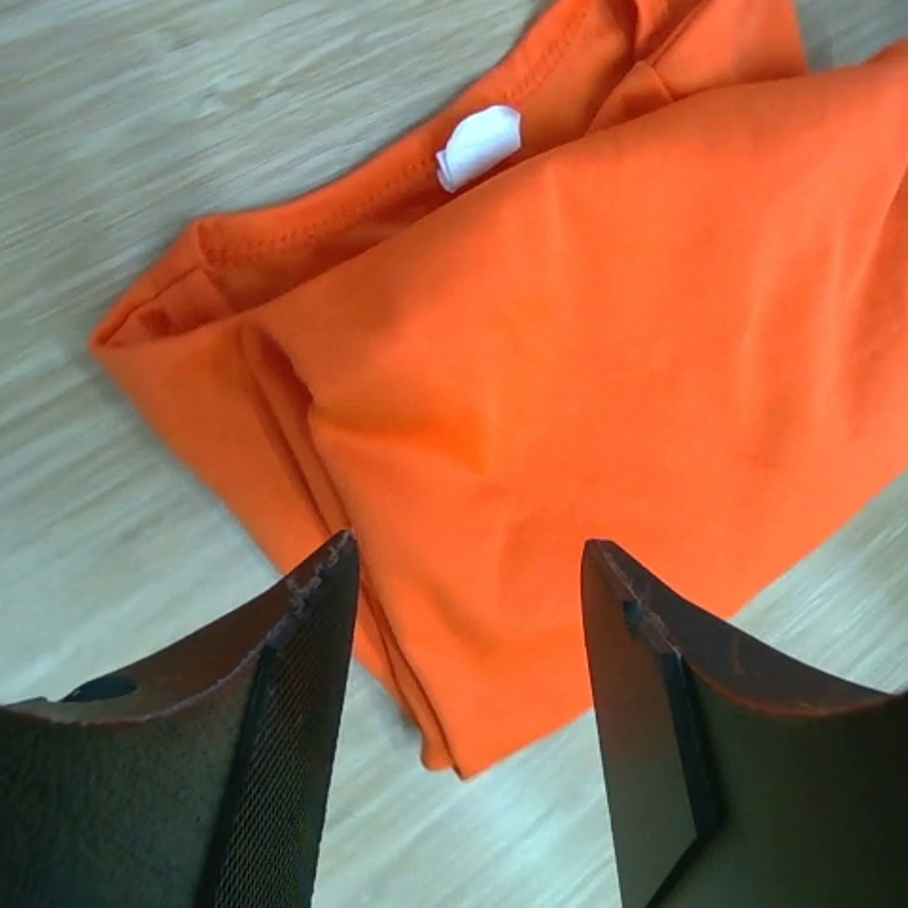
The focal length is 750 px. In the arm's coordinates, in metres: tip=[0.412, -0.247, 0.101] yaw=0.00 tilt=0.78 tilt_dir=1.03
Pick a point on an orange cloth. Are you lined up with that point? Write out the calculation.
Orange cloth: pixel (672, 339)
Where the gripper would land if lowered straight down: (381, 484)
Offset right in the image ~ 0.091 m
Offset up in the image ~ 0.036 m
Image right, in the arm's axes = (cos(yaw), sin(yaw)) = (cos(0.00), sin(0.00)) = (1.000, 0.000)
Image up, in the arm's axes = (-sin(yaw), cos(yaw)) = (0.000, 1.000)
Move = offset right * image right + offset up * image up = 0.091 * (1.000, 0.000) + 0.036 * (0.000, 1.000) = (0.091, 0.036) m
New position = tip + move = (0.412, -0.247) + (0.091, 0.036) = (0.503, -0.211) m
Length of the move = sqrt(0.091**2 + 0.036**2) = 0.098 m
Lined up (within 0.02 m)? 0.098 >= 0.02, so no
